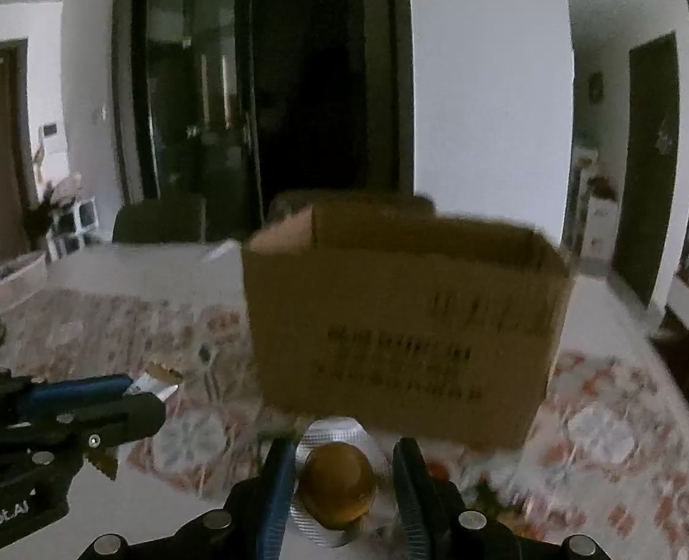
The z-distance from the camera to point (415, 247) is 0.37 metres.
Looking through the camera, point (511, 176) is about 1.28 metres away.
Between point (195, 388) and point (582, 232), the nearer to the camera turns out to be point (195, 388).
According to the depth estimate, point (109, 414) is 0.10 metres from the camera.
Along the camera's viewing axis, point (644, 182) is 2.28 metres out.
